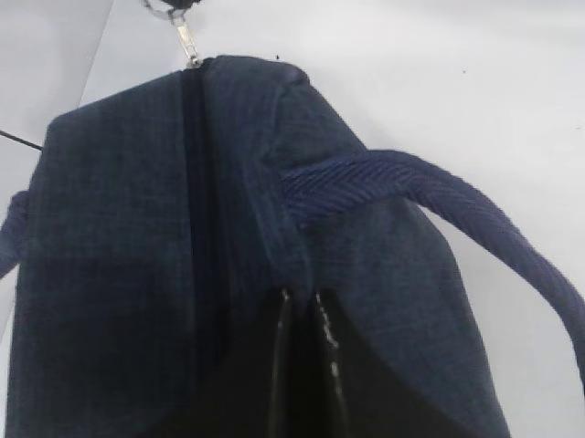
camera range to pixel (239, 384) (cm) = 8.1
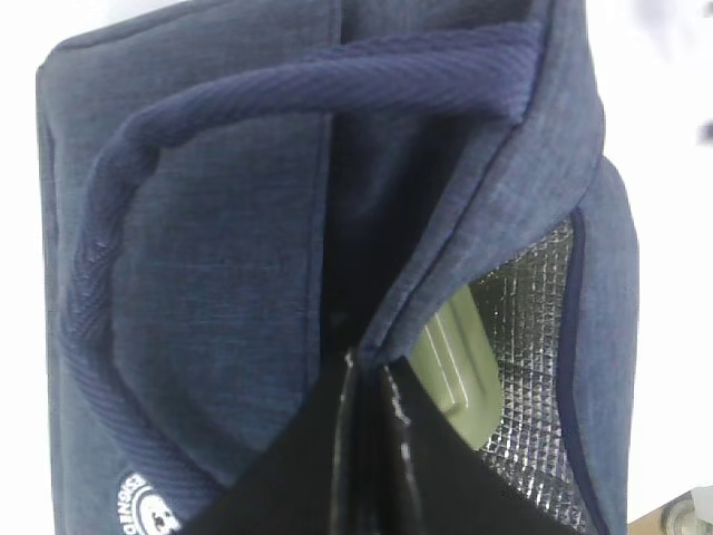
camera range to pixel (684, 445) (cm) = 34.4
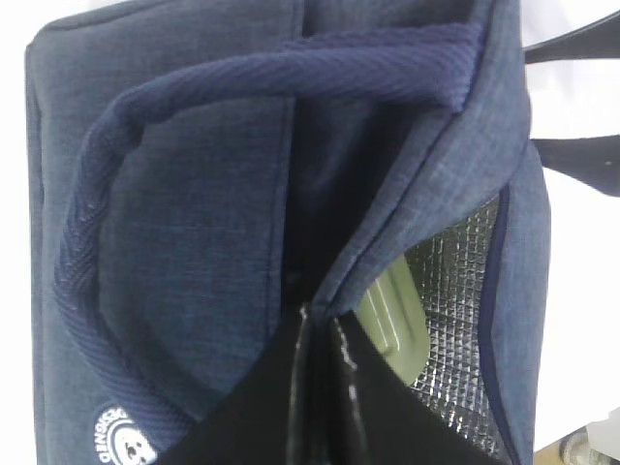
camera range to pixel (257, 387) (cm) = 8.7
